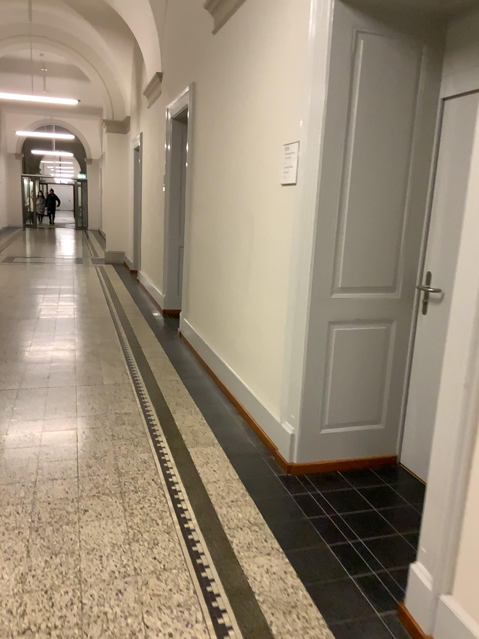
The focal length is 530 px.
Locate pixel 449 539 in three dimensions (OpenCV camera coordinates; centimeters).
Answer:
(65, 70, 164)

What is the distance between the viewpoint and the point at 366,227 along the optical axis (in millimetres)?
2664

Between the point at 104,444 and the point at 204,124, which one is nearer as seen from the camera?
the point at 104,444

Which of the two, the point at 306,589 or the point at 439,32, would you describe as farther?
the point at 439,32

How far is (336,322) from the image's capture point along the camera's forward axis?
8.93 feet

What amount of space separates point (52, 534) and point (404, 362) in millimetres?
1935

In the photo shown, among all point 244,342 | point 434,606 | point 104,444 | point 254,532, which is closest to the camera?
point 434,606

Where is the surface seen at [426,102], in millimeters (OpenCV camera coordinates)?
(929, -1038, 2615)

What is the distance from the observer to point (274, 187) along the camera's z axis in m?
3.12

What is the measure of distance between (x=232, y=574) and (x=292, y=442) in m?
0.93

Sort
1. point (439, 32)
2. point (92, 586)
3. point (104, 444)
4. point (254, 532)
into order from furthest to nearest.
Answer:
point (104, 444) > point (439, 32) > point (254, 532) > point (92, 586)

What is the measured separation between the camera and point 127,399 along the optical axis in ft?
12.3

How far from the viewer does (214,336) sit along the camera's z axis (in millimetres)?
4500

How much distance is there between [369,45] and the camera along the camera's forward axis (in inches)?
97.4

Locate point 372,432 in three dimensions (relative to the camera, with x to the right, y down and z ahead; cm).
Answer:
(74, 66, 294)

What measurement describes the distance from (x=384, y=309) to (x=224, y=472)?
47.4 inches

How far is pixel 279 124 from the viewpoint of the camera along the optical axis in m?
3.04

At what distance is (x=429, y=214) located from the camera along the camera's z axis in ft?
9.02

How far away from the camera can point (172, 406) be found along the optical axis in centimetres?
365

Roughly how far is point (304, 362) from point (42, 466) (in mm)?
1477

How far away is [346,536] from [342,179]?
1641mm

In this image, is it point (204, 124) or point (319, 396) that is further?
point (204, 124)

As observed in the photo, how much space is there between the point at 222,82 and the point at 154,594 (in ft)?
12.1
